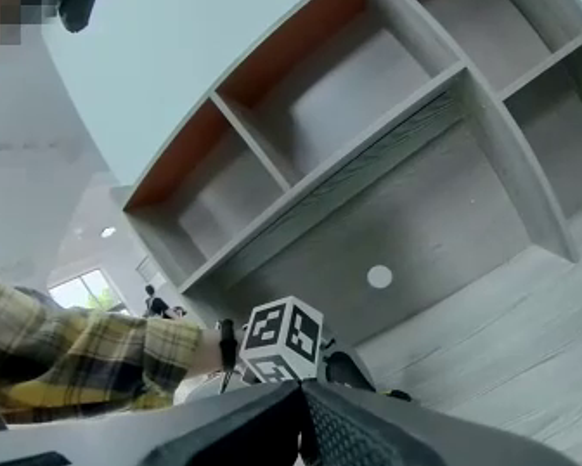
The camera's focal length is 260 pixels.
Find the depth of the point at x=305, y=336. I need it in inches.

10.4 in

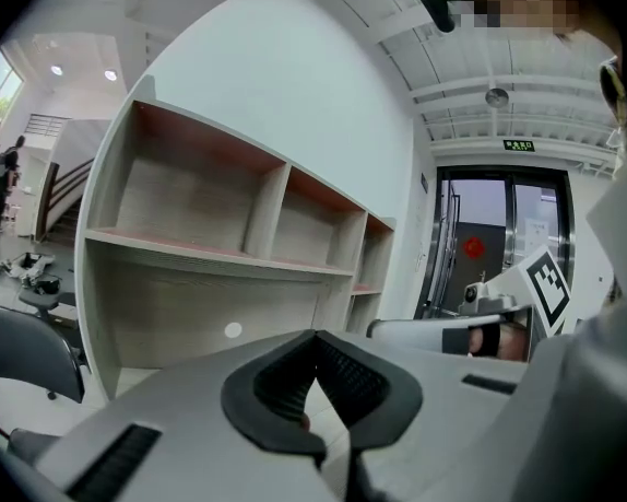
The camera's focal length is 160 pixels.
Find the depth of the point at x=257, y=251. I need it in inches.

13.3 in

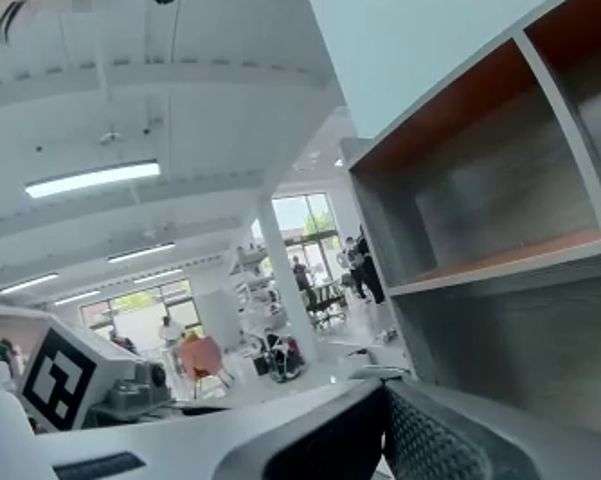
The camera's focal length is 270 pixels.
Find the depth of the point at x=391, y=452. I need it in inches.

3.4 in

